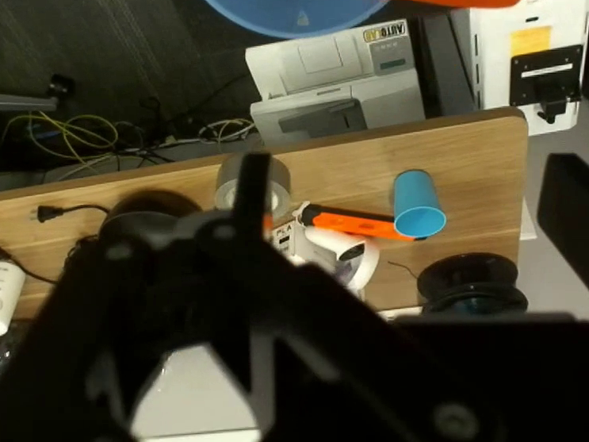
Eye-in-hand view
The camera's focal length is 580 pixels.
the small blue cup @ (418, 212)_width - 6.2 cm.
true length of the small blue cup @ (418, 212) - 9.7 cm.
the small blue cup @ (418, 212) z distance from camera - 81.9 cm.
